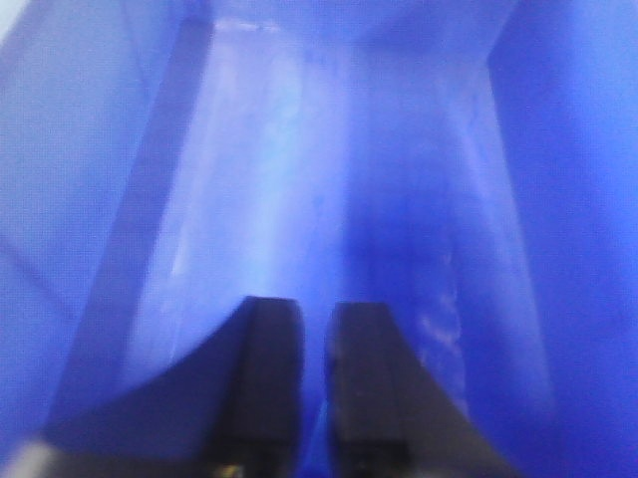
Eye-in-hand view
the point at (622,163)-the point at (150,106) closer to camera ... the point at (622,163)
the point at (288,258) camera range ... 356 mm
the point at (98,35) depth ... 301 mm
the point at (344,169) to the point at (288,258) dist ... 97 mm
